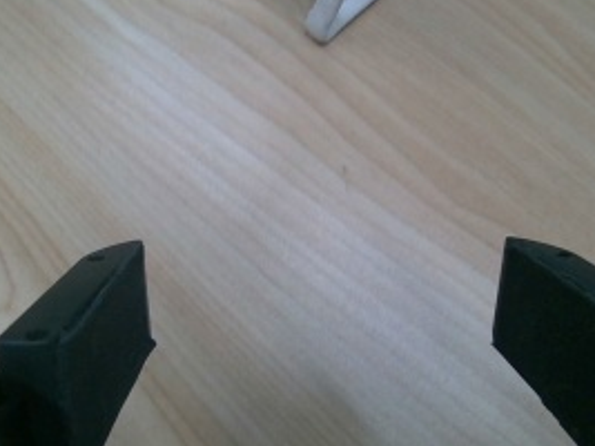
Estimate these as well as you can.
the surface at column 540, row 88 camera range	20.8 centimeters
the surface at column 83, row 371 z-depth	6.7 centimeters
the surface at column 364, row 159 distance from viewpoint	17.2 centimeters
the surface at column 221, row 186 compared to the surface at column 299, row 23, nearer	the surface at column 221, row 186
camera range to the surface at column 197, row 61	17.5 centimeters
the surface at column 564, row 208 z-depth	18.2 centimeters
